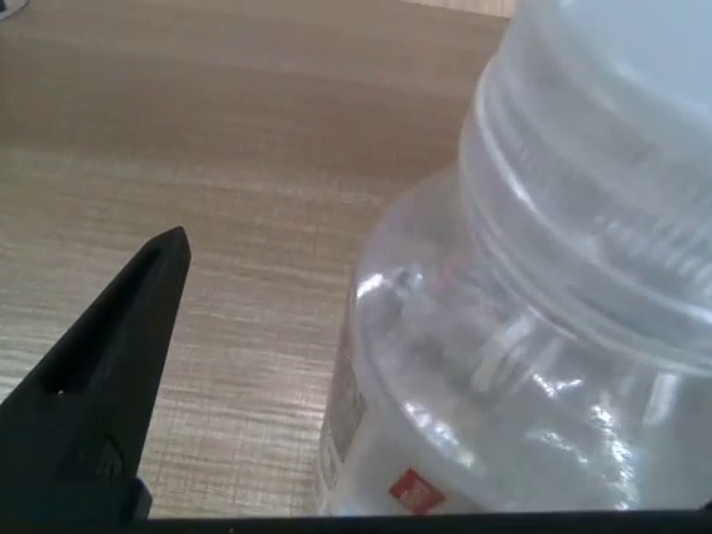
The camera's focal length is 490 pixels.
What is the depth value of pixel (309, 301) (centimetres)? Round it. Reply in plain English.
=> The depth of pixel (309, 301) is 25 cm.
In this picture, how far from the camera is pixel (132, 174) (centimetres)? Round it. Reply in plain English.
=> The depth at pixel (132, 174) is 28 cm.
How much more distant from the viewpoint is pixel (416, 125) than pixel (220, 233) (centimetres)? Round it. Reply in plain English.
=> In this image, pixel (416, 125) is behind pixel (220, 233) by roughly 7 cm.
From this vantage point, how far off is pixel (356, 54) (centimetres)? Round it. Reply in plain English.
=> From where the picture was taken, pixel (356, 54) is about 37 cm away.
